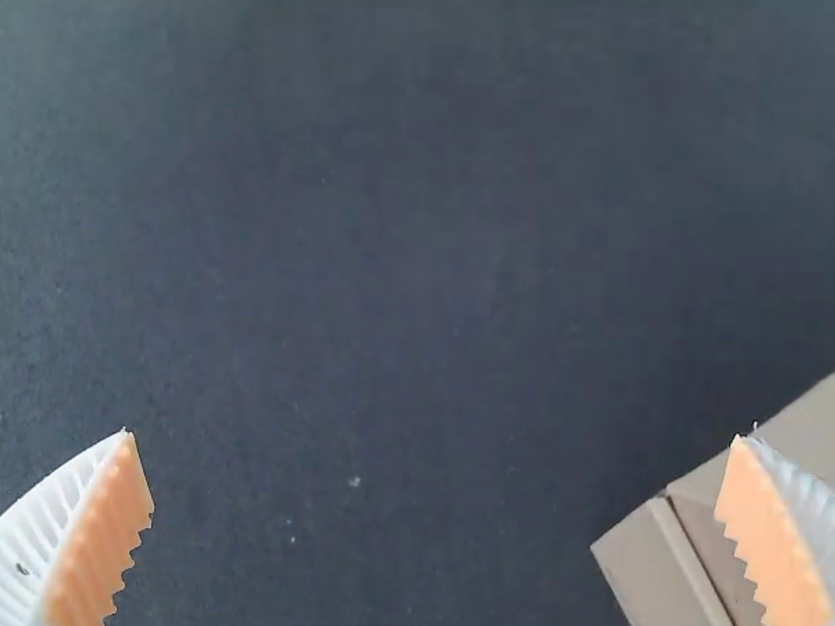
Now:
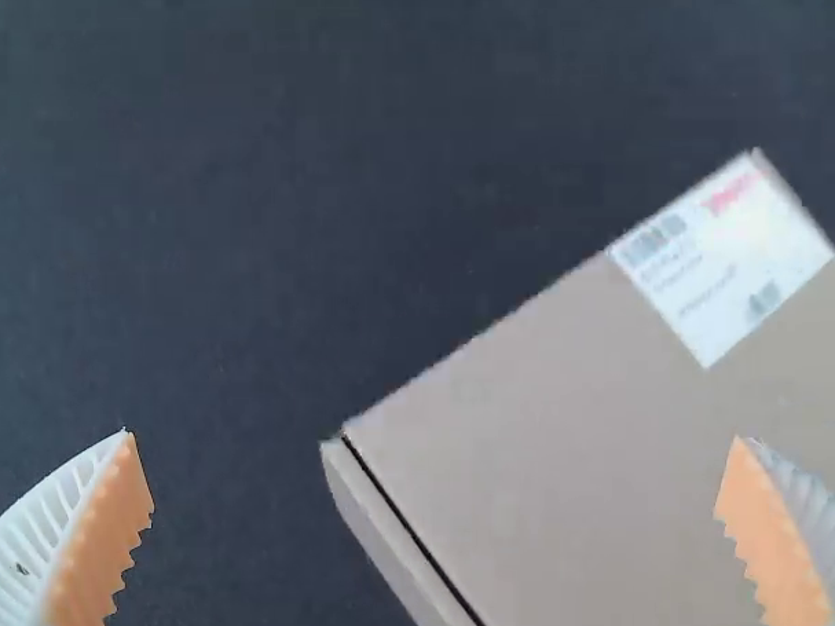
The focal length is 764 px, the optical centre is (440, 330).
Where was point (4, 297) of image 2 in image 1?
[262, 316]
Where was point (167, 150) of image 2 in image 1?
[442, 195]
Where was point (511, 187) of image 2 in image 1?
[749, 278]
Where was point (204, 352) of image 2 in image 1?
[480, 399]
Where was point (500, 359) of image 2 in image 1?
[784, 448]
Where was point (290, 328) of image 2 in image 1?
[563, 385]
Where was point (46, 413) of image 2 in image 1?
[308, 438]
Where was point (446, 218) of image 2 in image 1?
[698, 300]
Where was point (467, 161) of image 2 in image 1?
[715, 249]
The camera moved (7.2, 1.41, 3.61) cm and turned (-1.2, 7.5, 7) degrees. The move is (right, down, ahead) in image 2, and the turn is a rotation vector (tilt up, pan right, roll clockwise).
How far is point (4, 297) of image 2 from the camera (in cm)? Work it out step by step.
Match in image 1: (262, 316)
Lens distortion: too large to triangulate
Depth by eye ≈ 29.0 cm
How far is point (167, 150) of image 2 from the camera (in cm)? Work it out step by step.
Match in image 1: (442, 195)
Lens distortion: too large to triangulate
Depth by eye ≈ 32.3 cm
